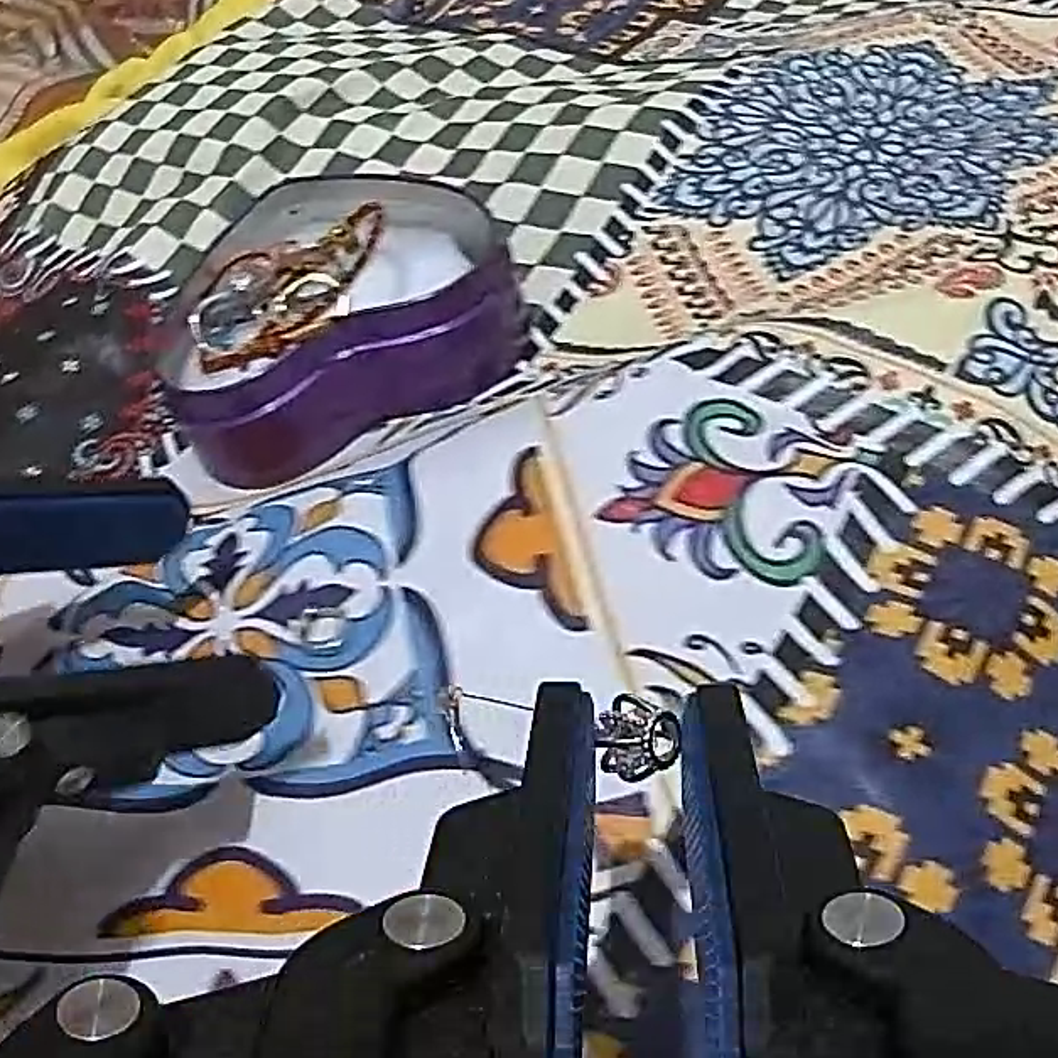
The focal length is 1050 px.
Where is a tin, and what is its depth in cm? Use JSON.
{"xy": [350, 345], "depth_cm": 25.7}
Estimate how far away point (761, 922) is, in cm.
8.2
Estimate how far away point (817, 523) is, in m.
0.20
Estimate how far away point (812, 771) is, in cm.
16.3
